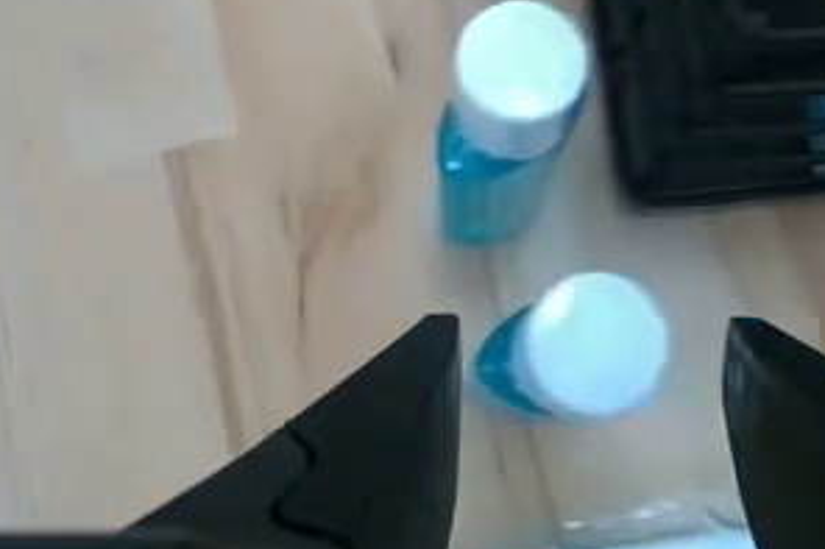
Work out the camera-relative left/right, up/down and forward/back move that takes the white cap at (522, 51) to the spot where the blue bottle at (511, 115) is. Give it in cm. Round it.
Left 0 centimetres, down 1 centimetre, back 0 centimetres
With the gripper camera view in mind, would the white cap at (522, 51) be wider than 4 centimetres? (yes/no)
No
